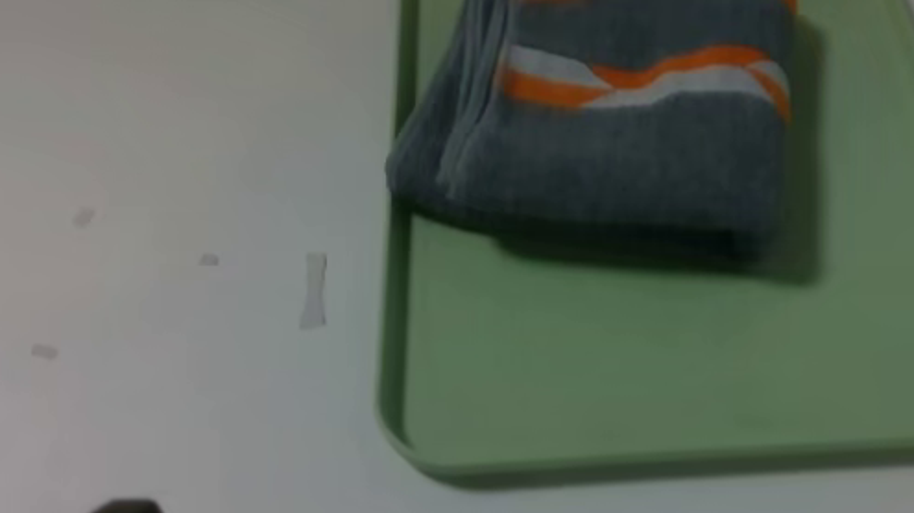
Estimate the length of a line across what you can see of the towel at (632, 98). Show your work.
Real span ≈ 16.4 cm
Endpoints: (431, 82), (789, 111)
Span in the image = √((789 − 431)² + (111 − 82)²) = 359 px
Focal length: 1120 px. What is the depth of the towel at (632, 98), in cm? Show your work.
Depth = focal length × real span ÷ span in the image = 1120 × 16.4 ÷ 359 = 51.2 cm
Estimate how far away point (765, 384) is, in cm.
45.1
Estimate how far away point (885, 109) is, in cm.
55.1
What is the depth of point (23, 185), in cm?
52.4
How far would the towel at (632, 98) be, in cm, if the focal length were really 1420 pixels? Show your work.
Depth = focal length × real span ÷ span in the image = 1420 × 16.4 ÷ 359 = 64.9 cm
